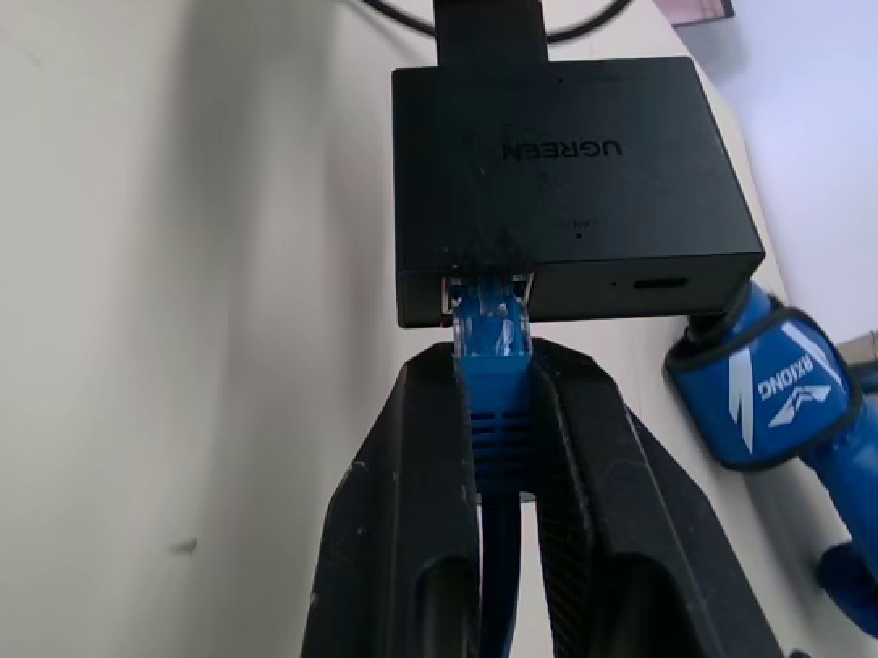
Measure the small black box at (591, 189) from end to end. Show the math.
Physical size ≈ 5.8 cm
Edge pixels: (394, 198), (738, 183)
Apparent size = √((738 − 394)² + (198 − 183)²) = 344 px
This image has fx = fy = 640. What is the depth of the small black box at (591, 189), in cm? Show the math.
Distance = focal length × physical size ÷ apparent size = 640 × 5.8 ÷ 344 = 10.8 cm
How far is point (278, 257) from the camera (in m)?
0.182
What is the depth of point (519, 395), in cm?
8.9
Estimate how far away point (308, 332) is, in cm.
18.1
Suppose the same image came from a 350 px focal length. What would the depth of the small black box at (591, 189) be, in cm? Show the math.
Distance = focal length × physical size ÷ apparent size = 350 × 5.8 ÷ 344 = 5.9 cm
